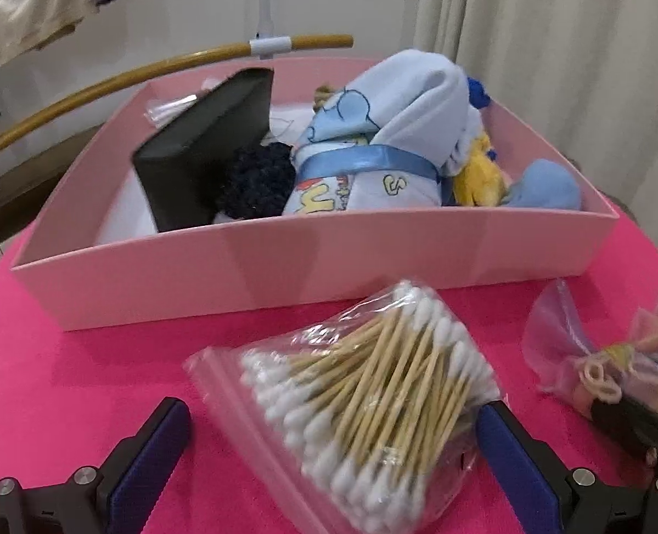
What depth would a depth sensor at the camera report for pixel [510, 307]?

Looks like 0.132 m.

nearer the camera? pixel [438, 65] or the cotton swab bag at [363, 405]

The closer one is the cotton swab bag at [363, 405].

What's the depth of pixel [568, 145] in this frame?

Maybe 0.841 m.

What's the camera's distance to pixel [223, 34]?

The depth is 1.029 m.

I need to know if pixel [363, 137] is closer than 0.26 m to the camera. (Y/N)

Y

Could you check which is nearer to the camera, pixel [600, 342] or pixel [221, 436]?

Pretty sure it's pixel [221, 436].

